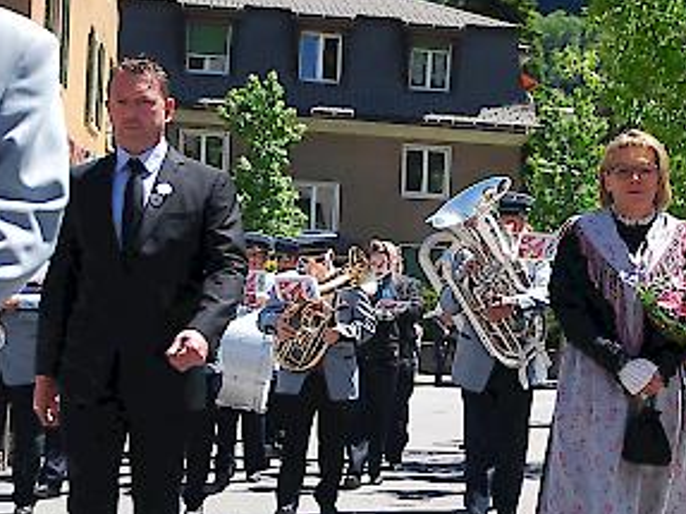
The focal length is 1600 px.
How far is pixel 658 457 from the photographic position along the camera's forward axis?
6.12 metres

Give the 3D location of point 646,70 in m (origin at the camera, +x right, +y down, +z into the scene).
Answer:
(4.22, -2.59, 22.19)

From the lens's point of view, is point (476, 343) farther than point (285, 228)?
No

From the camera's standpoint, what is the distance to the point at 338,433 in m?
11.6

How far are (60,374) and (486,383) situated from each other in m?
5.04

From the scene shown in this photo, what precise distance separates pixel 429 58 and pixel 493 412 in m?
37.9

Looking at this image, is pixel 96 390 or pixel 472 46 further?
pixel 472 46

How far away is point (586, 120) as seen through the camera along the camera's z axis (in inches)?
1637

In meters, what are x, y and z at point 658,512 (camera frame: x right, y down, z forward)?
(1.24, 1.00, 6.23)

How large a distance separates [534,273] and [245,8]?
122 ft

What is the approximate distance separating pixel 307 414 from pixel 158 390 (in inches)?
219

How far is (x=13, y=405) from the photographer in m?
11.4

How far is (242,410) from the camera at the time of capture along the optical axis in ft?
42.6

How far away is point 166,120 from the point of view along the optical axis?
20.9ft

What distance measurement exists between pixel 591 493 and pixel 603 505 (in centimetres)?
7

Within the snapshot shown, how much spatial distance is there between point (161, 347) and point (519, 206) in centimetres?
567

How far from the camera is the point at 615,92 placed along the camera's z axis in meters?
24.6

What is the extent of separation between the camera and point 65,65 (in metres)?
25.4

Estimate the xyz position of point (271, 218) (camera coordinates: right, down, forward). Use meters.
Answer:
(-1.87, -1.00, 42.00)

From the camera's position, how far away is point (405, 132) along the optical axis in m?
46.9

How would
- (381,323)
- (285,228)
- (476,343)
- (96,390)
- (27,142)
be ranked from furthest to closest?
(285,228) → (381,323) → (476,343) → (96,390) → (27,142)

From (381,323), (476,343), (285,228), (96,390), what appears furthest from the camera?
(285,228)

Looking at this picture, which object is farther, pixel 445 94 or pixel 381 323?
pixel 445 94
